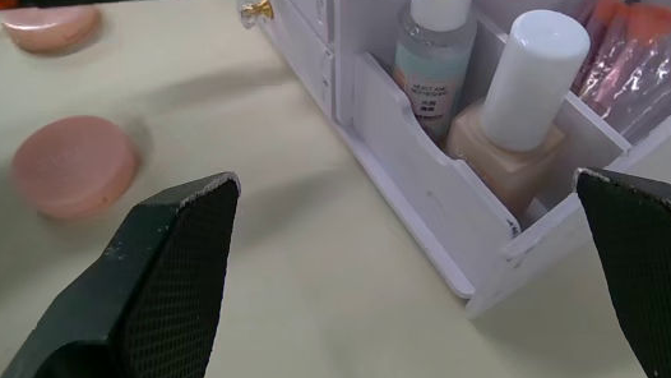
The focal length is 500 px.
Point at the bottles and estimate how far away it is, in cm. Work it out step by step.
Location: (444, 26)
Endpoints: (400, 36), (469, 54)
Apparent size = √((469 − 400)² + (54 − 36)²) = 71 px
Real size ≈ 2.8 cm
Depth = focal length × real size / apparent size = 500 × 2.8 / 71 = 19.7 cm
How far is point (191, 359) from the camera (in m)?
0.07
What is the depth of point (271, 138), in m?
0.27
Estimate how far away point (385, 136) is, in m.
0.22
